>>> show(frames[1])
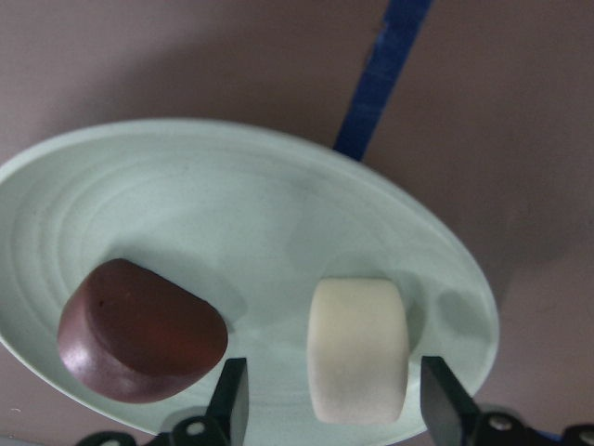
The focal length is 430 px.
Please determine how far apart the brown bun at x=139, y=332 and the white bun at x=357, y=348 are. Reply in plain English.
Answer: Straight-line distance, the brown bun at x=139, y=332 to the white bun at x=357, y=348: 78 millimeters.
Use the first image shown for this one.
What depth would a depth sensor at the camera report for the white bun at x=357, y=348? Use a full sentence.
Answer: Relative to the camera, the white bun at x=357, y=348 sits at a depth of 147 millimeters.
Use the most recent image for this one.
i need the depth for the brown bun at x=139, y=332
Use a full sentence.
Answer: The z-distance from the camera to the brown bun at x=139, y=332 is 156 millimeters.
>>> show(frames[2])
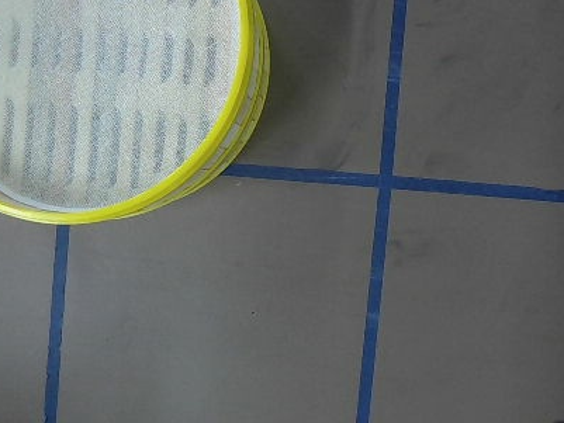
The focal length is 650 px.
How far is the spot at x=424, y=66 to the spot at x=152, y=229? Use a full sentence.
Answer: Going straight from the spot at x=424, y=66 to the spot at x=152, y=229 covers 241 millimeters.
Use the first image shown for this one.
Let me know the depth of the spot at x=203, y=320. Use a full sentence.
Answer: The estimated depth of the spot at x=203, y=320 from the camera is 176 millimeters.
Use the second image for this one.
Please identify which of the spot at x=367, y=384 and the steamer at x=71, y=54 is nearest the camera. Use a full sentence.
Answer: For the spot at x=367, y=384 versus the steamer at x=71, y=54, closer to the camera is the steamer at x=71, y=54.
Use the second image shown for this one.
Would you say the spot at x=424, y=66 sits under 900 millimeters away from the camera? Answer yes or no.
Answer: Yes
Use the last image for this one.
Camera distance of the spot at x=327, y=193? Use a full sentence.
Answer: Looking through the camera, the spot at x=327, y=193 is about 494 millimeters away.
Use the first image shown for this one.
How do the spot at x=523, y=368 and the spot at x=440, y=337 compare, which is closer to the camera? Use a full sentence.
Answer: Out of the spot at x=523, y=368 and the spot at x=440, y=337, closest to the camera is the spot at x=440, y=337.
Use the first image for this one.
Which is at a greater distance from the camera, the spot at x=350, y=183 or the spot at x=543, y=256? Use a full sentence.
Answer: Depth comparison of the spot at x=350, y=183 and the spot at x=543, y=256: the farther is the spot at x=543, y=256.
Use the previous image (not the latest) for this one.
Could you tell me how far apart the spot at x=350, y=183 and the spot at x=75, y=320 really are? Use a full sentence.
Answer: The spot at x=75, y=320 lies at a distance from the spot at x=350, y=183 of about 110 millimeters.
